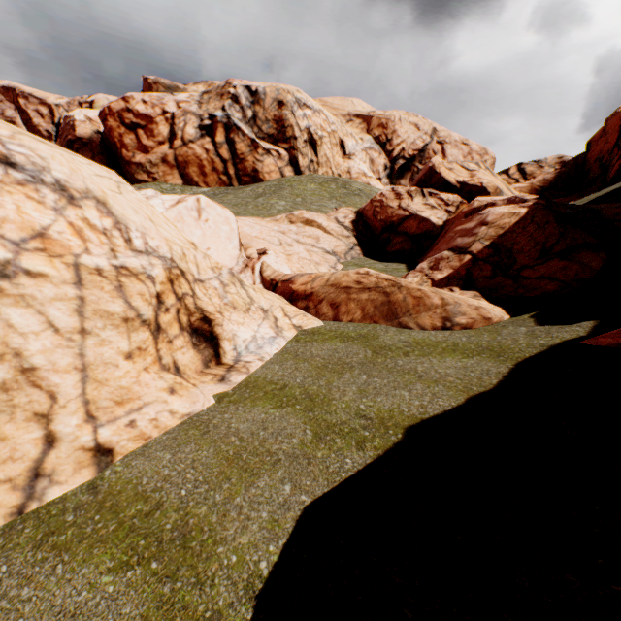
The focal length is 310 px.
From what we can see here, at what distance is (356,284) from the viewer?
403 inches

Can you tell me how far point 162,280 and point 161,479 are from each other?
356 centimetres

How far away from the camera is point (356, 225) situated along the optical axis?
68.5 feet

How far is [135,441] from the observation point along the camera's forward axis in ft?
17.2

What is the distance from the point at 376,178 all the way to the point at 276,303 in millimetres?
55397

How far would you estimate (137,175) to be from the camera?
40.1 meters

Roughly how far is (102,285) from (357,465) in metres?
5.00

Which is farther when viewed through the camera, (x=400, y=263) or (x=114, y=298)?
(x=400, y=263)

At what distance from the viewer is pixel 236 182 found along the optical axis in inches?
1649

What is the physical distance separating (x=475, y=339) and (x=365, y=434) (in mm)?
4321

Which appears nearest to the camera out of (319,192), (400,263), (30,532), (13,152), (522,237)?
(30,532)

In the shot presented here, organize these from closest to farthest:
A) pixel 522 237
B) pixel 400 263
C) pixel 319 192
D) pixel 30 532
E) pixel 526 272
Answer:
pixel 30 532
pixel 526 272
pixel 522 237
pixel 400 263
pixel 319 192

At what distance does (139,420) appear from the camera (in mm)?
5402

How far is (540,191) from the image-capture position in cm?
3372

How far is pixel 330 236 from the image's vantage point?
1969cm

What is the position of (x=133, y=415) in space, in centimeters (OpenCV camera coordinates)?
(-306, 182, 537)

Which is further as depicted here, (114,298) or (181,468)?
(114,298)

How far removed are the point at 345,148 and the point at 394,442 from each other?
2268 inches

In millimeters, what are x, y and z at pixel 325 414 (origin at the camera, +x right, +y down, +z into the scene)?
(273, 1895, 5641)

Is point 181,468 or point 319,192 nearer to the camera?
point 181,468

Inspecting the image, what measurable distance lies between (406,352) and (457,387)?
168 centimetres

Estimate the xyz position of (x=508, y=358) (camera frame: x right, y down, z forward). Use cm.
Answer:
(419, 101, 656)

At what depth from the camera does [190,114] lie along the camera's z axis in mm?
40188
